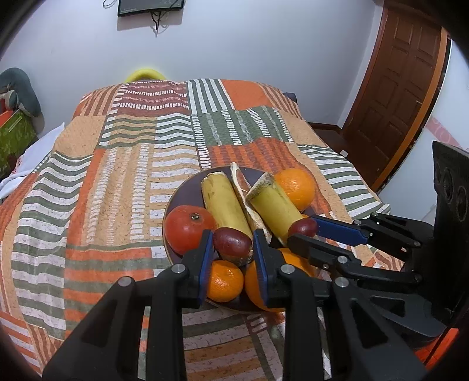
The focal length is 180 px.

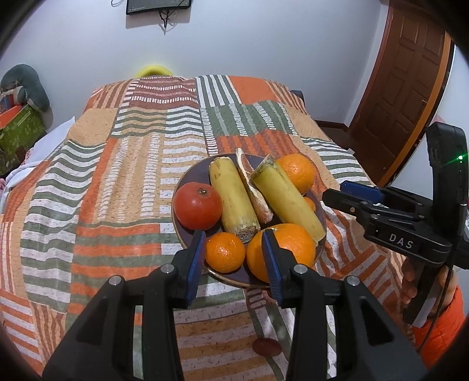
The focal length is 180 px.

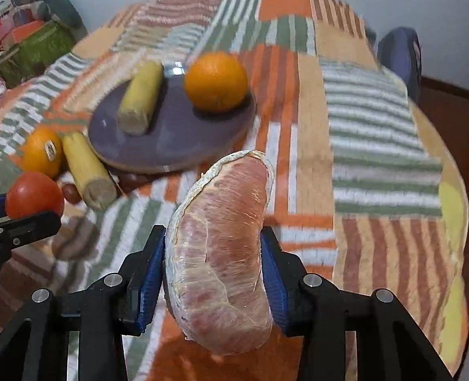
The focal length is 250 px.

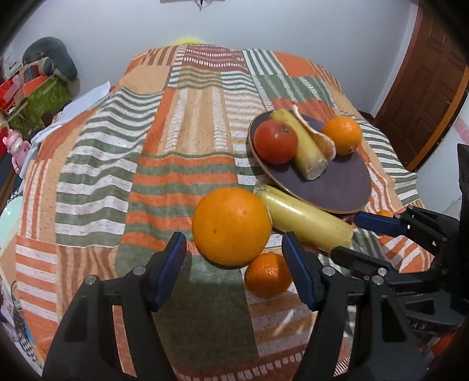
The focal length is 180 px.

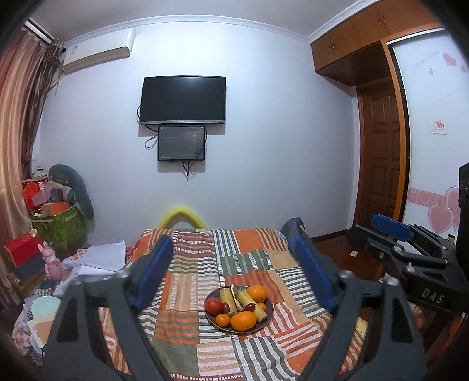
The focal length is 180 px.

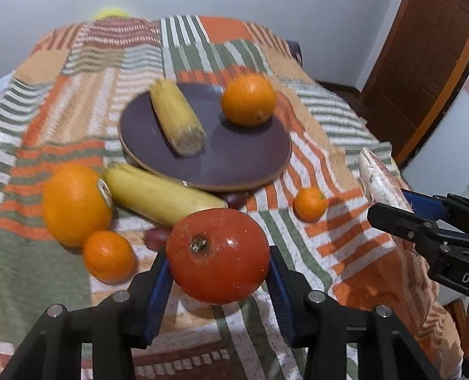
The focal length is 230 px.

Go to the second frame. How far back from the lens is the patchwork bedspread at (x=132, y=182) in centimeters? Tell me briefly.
Around 22.1 cm.
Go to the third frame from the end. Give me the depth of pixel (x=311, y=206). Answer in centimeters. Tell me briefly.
Around 15.9 cm.
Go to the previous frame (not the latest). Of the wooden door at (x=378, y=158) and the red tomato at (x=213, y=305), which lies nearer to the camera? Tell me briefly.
That's the red tomato.
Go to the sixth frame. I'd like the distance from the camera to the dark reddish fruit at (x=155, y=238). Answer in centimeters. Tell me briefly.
Roughly 16.3 cm.
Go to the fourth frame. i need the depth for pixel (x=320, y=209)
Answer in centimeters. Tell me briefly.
Estimated at 16.0 cm.
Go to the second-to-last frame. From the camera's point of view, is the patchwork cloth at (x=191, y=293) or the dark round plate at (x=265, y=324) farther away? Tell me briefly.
That's the patchwork cloth.
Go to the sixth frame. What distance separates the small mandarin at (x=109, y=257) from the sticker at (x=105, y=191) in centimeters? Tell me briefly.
It comes to 4.9 cm.
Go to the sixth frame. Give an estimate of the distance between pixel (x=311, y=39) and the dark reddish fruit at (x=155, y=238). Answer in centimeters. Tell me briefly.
They're about 181.5 cm apart.
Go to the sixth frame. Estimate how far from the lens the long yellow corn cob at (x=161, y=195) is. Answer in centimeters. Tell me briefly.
16.8 cm from the camera.
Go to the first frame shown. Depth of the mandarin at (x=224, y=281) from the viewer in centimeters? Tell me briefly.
I'd say 12.9 cm.
